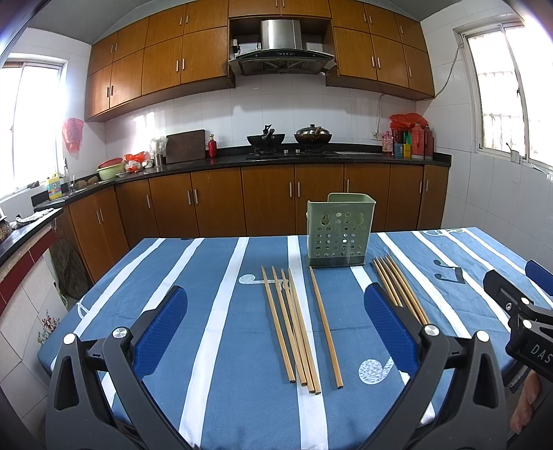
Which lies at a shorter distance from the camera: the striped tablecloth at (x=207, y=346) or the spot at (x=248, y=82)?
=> The striped tablecloth at (x=207, y=346)
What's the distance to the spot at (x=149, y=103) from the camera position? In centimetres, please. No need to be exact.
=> 161 cm
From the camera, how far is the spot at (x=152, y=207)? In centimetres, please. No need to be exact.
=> 150 cm
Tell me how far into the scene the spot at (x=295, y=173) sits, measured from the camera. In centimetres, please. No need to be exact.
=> 148 cm
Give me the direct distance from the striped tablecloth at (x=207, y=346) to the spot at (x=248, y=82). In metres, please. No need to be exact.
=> 2.10 m
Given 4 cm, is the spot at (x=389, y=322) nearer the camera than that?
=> No
